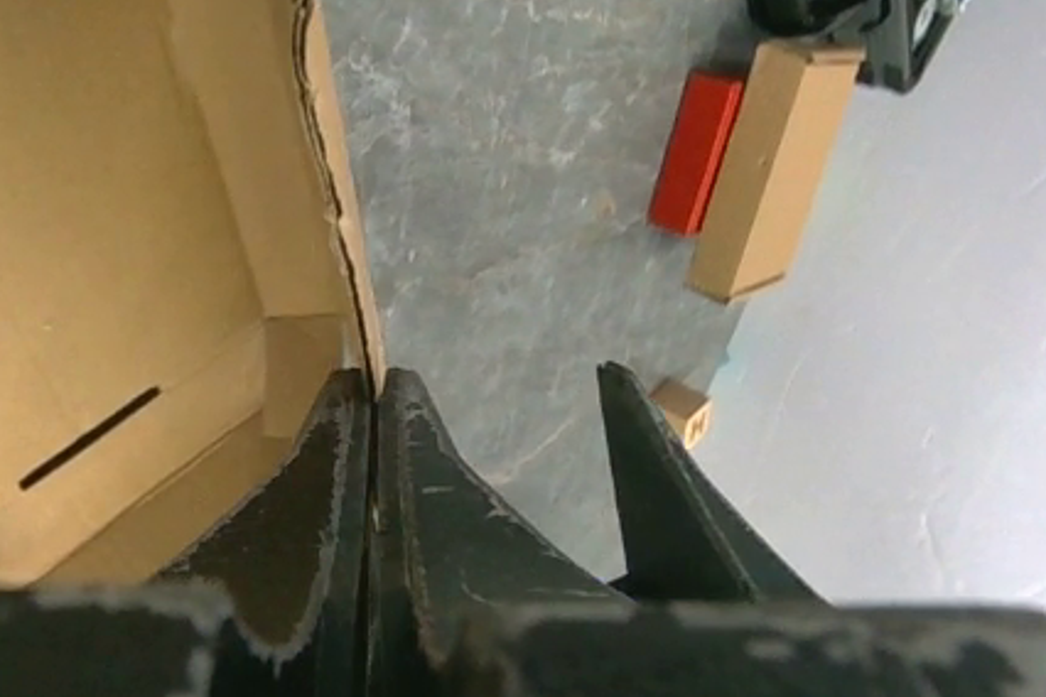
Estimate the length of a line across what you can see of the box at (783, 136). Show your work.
Actual size ≈ 13.0 cm
Endpoints: (732, 297), (812, 47)
Size in pixels = √((812 − 732)² + (297 − 47)²) = 262 px
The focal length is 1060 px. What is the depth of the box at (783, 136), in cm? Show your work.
Depth = focal length × actual size ÷ size in pixels = 1060 × 13.0 ÷ 262 = 52.6 cm
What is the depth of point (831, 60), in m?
0.521
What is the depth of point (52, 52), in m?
0.248
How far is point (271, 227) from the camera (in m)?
0.307
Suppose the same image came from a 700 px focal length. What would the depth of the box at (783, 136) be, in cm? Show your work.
Depth = focal length × actual size ÷ size in pixels = 700 × 13.0 ÷ 262 = 34.7 cm
